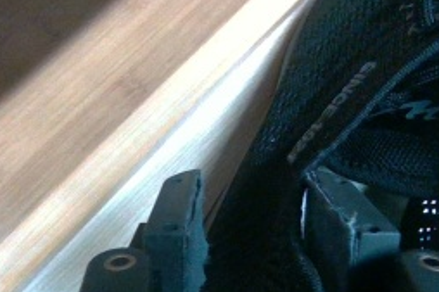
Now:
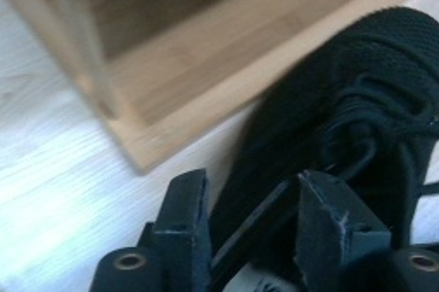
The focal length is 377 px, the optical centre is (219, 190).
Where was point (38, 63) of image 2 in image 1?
out of view
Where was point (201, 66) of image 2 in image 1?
[12, 183]
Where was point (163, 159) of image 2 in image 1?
out of view
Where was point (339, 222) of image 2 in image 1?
on the gripper
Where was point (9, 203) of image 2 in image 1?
out of view
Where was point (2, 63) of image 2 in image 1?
out of view
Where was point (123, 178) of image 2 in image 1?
out of view
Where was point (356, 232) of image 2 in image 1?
on the gripper
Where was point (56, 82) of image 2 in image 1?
out of view
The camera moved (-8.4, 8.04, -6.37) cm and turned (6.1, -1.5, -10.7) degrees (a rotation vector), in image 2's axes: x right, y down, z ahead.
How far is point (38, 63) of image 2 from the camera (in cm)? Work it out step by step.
Same point in image 1: out of view, so can't triangulate
Depth by eye ≈ 24.6 cm
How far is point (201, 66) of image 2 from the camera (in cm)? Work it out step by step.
Same point in image 1: (12, 183)
Lens distortion: small
Without the rotation = (12, 183) rotated by (-6.1, 1.5, 10.7) degrees = (26, 186)
Disparity in x = 26 - 201 = -175 px
Pixels from centre = 26 - 219 = -193 px
Depth = (focal length · move right - pixels from centre · move ahead) / disparity = (377 · (-8.4) - (-193) · (-6.37)) / (-175) = (-3166.8 - 1229.41) / (-175) = -4396.21 / (-175) = 25.1 cm
